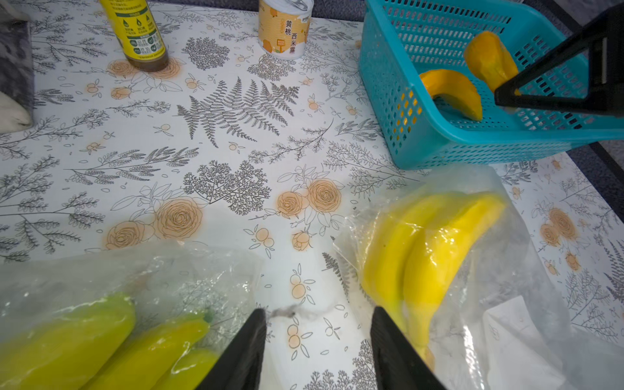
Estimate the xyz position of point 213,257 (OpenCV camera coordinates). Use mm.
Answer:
(-93, 54, 199)

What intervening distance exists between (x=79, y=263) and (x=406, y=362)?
0.242 meters

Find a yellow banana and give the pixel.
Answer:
(438, 243)

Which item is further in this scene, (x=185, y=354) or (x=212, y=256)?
(x=212, y=256)

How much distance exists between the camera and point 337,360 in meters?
0.187

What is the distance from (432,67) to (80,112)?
1.675 ft

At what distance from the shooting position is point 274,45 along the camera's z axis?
31.7 cm

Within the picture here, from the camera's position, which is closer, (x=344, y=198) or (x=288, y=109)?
(x=344, y=198)

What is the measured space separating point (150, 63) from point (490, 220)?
0.384 meters

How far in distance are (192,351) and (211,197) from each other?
12.4cm

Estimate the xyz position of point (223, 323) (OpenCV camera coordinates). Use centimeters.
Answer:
(-7.5, 10.0, 17.9)

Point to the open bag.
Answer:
(513, 256)

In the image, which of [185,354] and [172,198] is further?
[172,198]

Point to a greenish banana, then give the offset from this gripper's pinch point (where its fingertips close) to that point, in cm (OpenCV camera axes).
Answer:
[68,337], offset (-11.7, 1.3, 0.9)

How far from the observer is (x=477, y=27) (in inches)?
14.61

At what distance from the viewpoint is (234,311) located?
18.4cm

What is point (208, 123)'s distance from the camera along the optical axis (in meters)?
0.257

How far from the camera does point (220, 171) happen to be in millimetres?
236

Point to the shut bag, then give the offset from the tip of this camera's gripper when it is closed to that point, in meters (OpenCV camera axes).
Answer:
(188,269), offset (-0.110, 0.012, 0.095)

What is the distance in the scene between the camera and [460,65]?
41.7 centimetres

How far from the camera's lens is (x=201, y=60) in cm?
29.5
